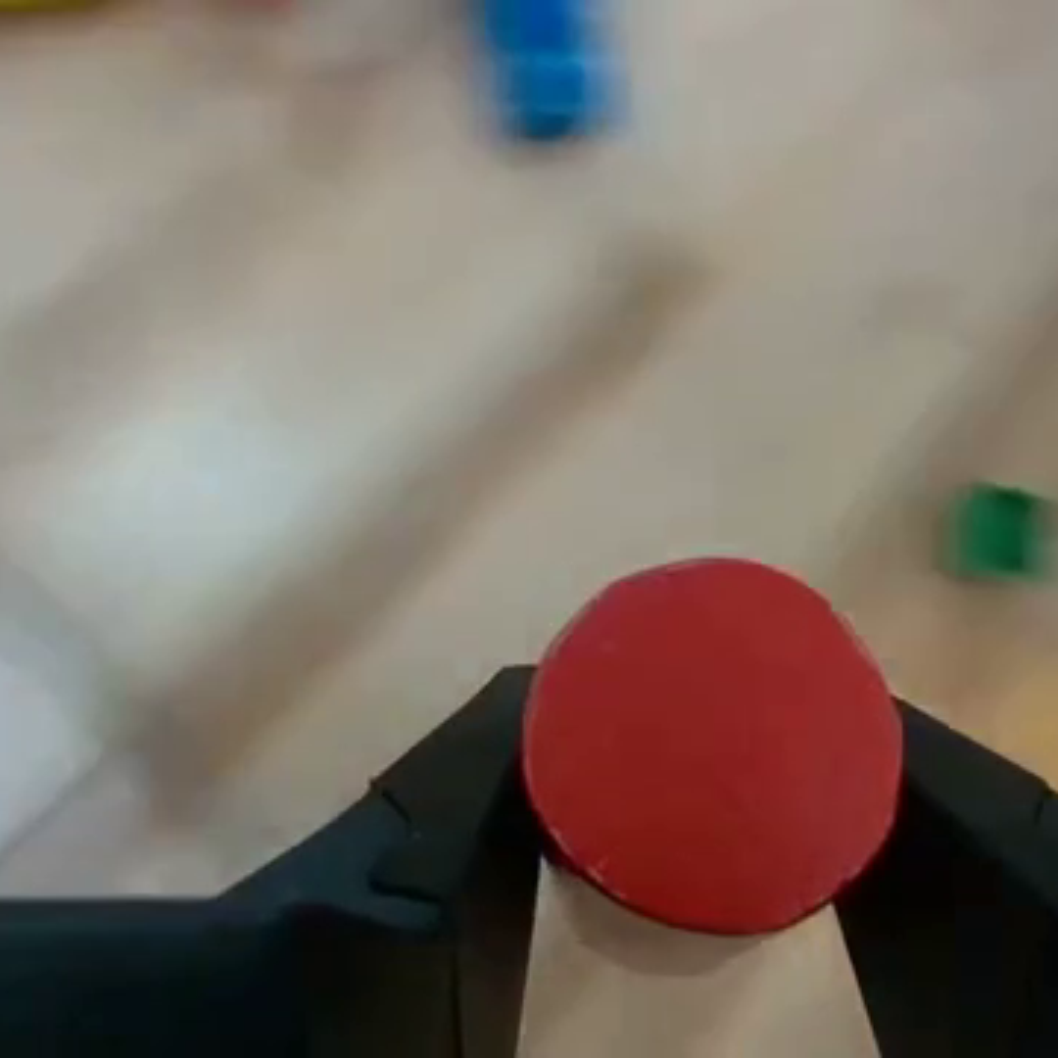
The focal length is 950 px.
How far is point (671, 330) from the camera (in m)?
0.324
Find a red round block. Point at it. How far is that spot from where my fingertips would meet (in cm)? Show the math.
Where the fingertips would meet: pixel (670, 704), depth ≈ 11.0 cm
Red round block: pixel (712, 718), depth ≈ 7.3 cm
Ahead = object depth - fingertip depth = 7.3 - 11.0 = -3.7 cm
Right of the fingertips ≈ 0.0 cm
Down from the fingertips ≈ -0.5 cm
Distance = sqrt(ahead^2 + right^2 + down^2) = sqrt((-3.7)^2 + 0.0^2 + (-0.5)^2) = 3.7 cm
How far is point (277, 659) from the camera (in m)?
0.273
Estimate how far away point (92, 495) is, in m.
0.257
